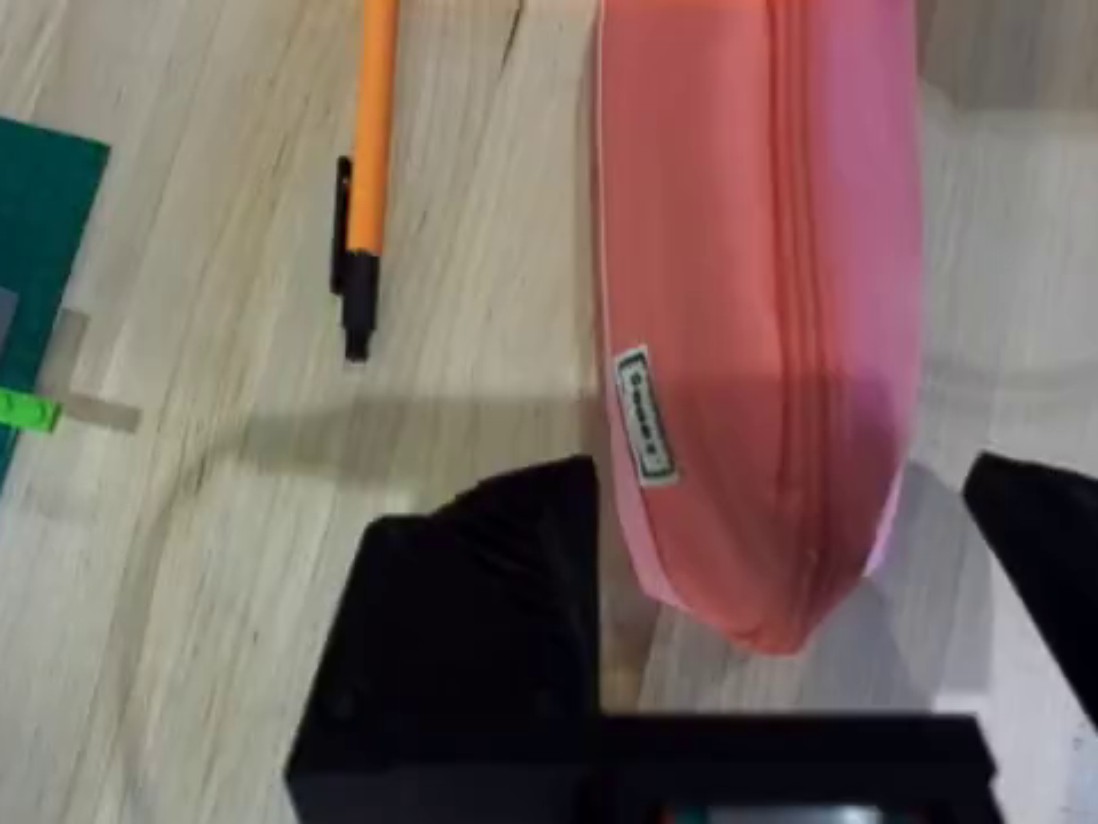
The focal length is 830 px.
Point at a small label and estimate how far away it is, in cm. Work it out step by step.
Pixel: (634, 374)
Edge pixels: (626, 350), (660, 483)
Apparent span = sqrt((660 - 626)^2 + (483 - 350)^2) = 137 px
True span ≈ 3.6 cm
Distance from the camera = focal length * true span / apparent span = 830 * 3.6 / 137 = 21.8 cm
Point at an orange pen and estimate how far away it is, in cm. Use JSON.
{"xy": [364, 170], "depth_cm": 25.9}
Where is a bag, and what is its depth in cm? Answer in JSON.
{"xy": [756, 90], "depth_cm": 19.0}
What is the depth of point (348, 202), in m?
0.260
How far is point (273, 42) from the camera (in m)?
0.269
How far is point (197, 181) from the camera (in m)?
0.263
